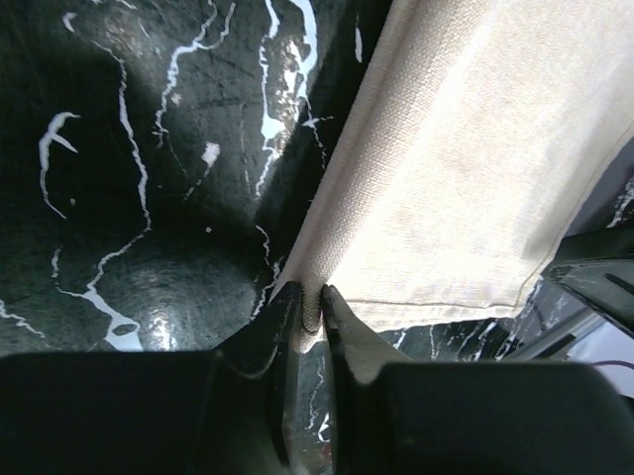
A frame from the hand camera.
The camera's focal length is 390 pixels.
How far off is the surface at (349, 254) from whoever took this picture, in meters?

0.159

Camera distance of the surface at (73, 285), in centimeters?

11.1

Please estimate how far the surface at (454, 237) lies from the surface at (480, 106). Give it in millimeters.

72

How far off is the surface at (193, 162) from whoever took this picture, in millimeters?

113

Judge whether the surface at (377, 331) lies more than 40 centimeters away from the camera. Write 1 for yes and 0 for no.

0

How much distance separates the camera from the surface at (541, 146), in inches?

8.7

